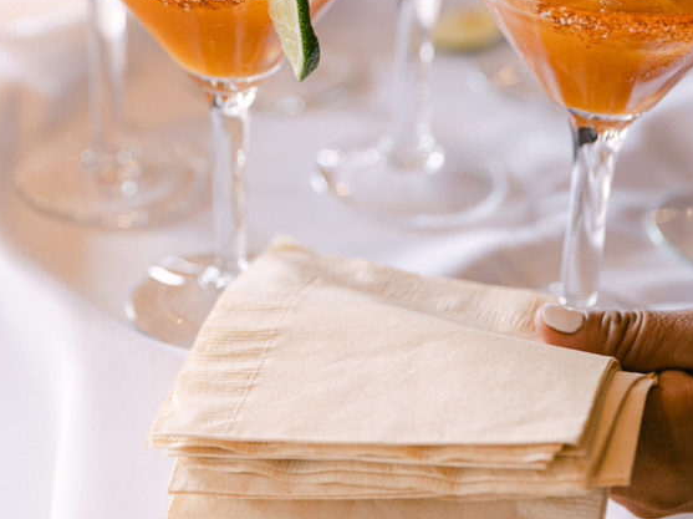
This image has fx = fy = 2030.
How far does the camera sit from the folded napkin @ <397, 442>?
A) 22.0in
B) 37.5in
A
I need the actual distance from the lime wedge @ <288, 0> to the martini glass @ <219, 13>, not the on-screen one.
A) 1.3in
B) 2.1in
A
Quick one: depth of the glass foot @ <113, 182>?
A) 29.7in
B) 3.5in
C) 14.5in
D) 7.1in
A
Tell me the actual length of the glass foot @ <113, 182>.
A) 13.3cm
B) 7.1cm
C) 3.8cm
B
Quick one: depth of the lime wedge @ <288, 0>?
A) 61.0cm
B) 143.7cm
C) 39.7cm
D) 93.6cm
A
